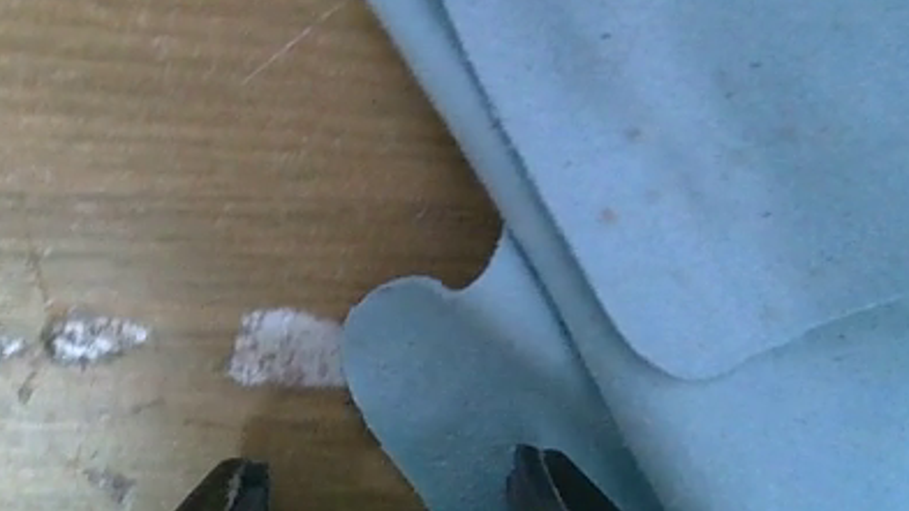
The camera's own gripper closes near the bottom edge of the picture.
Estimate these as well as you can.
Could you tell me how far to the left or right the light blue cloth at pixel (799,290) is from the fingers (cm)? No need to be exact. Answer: Right by 3 centimetres
